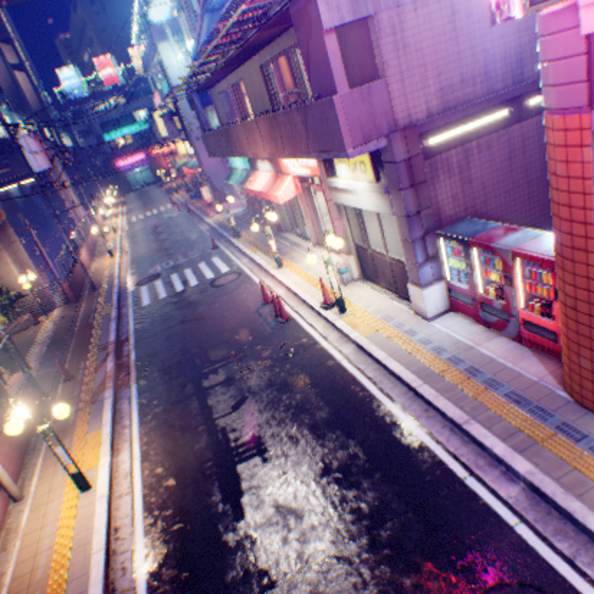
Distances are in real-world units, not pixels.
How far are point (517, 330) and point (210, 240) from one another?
21055 millimetres

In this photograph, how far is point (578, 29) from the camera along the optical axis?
16.5ft

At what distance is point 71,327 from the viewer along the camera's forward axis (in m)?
19.5

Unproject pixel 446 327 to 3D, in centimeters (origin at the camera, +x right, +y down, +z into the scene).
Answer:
(346, 72, 1060)

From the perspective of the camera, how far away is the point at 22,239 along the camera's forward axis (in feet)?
187

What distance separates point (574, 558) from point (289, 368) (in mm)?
7163

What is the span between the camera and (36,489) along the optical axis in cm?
978

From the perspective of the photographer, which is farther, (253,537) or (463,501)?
(253,537)

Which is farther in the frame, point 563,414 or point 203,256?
point 203,256

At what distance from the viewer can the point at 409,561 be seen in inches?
237

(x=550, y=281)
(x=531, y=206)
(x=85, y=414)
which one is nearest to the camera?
(x=550, y=281)

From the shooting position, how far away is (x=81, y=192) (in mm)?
37855

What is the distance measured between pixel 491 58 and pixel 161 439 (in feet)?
36.1

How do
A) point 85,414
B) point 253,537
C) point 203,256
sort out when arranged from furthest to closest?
1. point 203,256
2. point 85,414
3. point 253,537

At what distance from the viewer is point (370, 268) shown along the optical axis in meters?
13.7

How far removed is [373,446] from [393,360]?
2.41m

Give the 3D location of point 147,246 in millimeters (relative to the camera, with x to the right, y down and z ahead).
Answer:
(-10282, -3381, 31922)

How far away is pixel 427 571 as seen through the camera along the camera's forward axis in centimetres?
583

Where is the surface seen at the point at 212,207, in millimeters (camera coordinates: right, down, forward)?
(-6728, -6978, 36896)

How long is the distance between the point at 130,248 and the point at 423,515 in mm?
30961

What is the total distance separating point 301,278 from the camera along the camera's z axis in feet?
54.0

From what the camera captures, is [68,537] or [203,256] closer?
[68,537]

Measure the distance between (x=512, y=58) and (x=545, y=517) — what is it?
29.9ft
